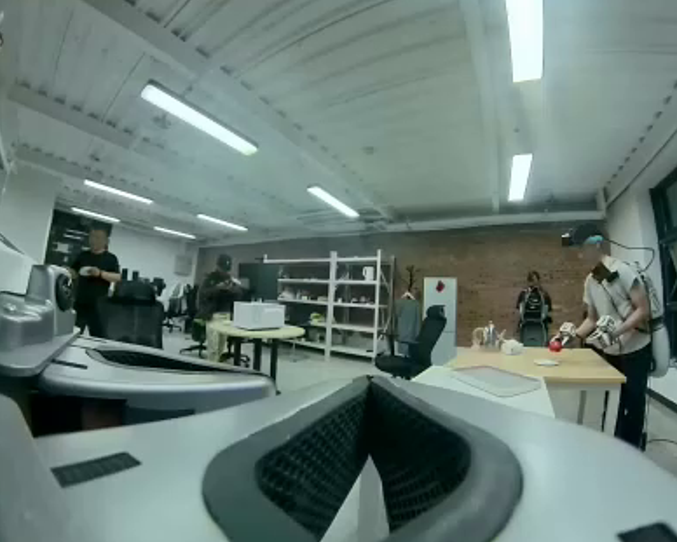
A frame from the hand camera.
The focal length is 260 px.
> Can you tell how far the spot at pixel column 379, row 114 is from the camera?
2.25m
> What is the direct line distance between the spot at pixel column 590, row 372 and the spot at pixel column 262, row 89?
3.15m
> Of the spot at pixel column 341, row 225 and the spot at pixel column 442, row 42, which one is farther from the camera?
the spot at pixel column 341, row 225
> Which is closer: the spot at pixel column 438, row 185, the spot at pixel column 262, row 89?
the spot at pixel column 262, row 89
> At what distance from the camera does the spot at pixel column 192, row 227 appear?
6.22m
